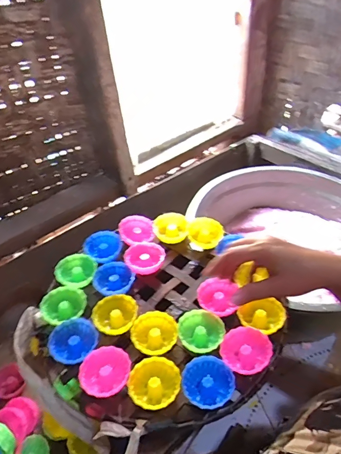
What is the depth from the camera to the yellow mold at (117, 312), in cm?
52.5
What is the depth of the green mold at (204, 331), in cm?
49.7
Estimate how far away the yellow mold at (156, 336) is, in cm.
50.1
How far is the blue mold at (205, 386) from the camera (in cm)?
43.9
